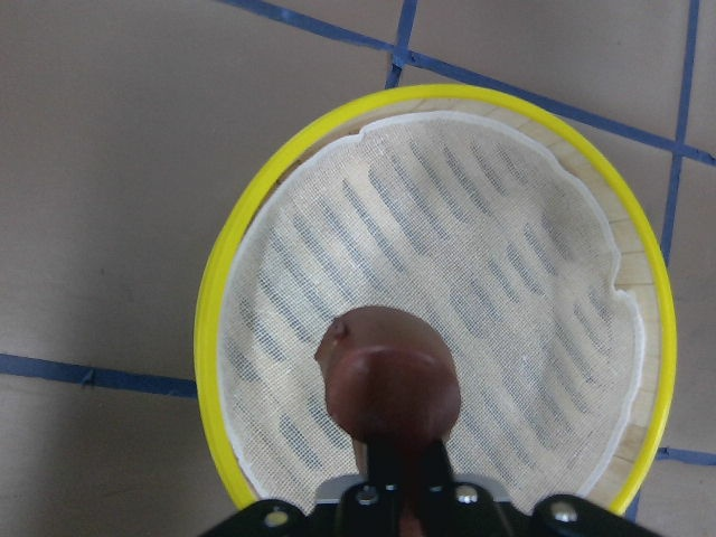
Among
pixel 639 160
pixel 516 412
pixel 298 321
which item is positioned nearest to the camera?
pixel 298 321

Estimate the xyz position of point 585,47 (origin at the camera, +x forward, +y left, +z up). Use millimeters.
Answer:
(393, -171, 170)

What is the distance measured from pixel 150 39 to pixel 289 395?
22.7 cm

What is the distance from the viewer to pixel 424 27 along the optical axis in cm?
35.7

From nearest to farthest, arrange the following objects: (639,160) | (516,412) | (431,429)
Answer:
(431,429)
(516,412)
(639,160)

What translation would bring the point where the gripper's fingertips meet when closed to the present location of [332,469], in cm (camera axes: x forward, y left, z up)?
(7.7, 2.5, -3.3)

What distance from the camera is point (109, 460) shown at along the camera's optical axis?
29.0 cm

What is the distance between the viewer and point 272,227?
9.07 inches

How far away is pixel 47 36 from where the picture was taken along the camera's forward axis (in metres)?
0.29

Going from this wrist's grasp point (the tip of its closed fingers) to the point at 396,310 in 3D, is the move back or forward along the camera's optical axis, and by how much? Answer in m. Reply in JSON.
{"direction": "forward", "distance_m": 0.020}

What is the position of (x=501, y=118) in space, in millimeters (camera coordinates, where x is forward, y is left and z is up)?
(248, -67, 73)

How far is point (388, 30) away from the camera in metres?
0.35

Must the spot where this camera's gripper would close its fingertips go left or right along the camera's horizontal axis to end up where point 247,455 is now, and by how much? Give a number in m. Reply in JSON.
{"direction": "left", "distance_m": 0.059}

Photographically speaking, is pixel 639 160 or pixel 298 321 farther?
pixel 639 160

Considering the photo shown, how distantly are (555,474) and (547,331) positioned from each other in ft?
0.24

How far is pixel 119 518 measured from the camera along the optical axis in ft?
0.95

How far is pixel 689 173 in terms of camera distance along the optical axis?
415 mm

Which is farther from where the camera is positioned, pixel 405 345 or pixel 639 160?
pixel 639 160

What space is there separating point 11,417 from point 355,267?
204mm

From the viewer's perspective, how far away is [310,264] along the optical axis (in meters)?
0.24

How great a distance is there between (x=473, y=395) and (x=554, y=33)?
0.28 meters

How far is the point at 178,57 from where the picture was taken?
1.023ft

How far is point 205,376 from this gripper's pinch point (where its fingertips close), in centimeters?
8.3

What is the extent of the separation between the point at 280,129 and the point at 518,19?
0.20 metres

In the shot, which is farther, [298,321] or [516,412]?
[516,412]

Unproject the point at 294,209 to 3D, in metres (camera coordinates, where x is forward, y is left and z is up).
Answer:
(0.236, 0.030, 0.028)

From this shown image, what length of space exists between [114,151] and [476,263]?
214mm
